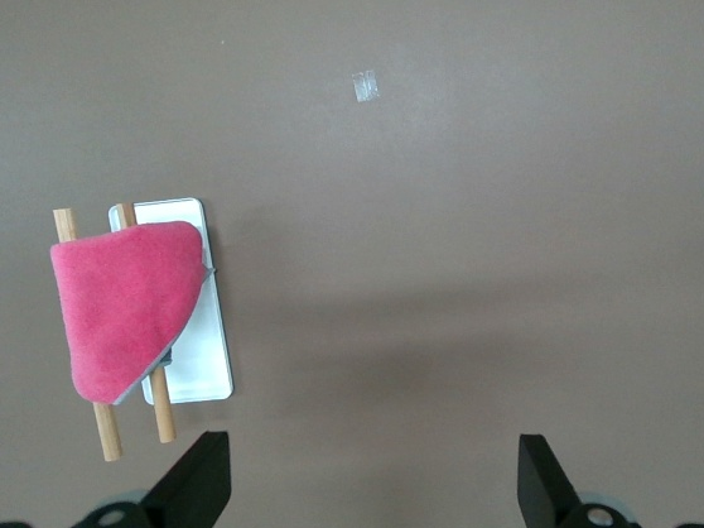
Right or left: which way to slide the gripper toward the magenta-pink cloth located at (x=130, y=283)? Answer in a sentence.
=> I'm going with left.
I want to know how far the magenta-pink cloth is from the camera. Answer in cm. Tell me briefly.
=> 46.1 cm.
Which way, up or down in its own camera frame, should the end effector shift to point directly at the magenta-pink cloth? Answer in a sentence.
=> Go up to aim at the magenta-pink cloth.
